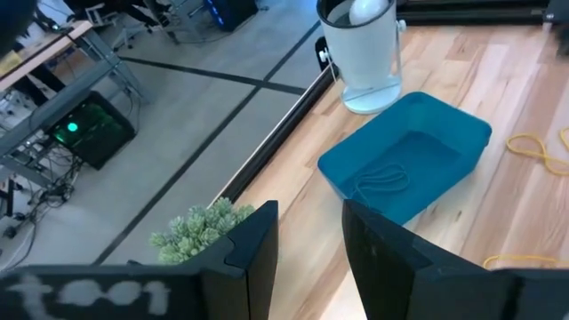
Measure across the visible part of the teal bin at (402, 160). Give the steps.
Real span ≈ 13.3 cm
Edge pixels: (379, 114), (440, 194)
Span in the image = sqrt((440 - 379)^2 + (194 - 114)^2) = 101 px
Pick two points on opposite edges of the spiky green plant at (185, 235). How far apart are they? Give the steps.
Real span ≈ 9.9 cm
Edge pixels: (159, 254), (231, 204)
Span in the image = sqrt((231 - 159)^2 + (254 - 204)^2) = 88 px
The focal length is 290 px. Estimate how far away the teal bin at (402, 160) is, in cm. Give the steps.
Distance from the camera = focal length * real span / span in the image = 290 * 13.3 / 101 = 38.2 cm
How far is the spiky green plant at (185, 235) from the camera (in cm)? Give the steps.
Distance from the camera = focal length * real span / span in the image = 290 * 9.9 / 88 = 32.6 cm
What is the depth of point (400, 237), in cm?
7.4
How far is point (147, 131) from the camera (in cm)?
261.7
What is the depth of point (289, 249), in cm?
40.6
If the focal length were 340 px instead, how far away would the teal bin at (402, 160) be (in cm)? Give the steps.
Distance from the camera = focal length * real span / span in the image = 340 * 13.3 / 101 = 44.8 cm
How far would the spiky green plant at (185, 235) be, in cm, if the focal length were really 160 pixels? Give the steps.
Distance from the camera = focal length * real span / span in the image = 160 * 9.9 / 88 = 18.0 cm
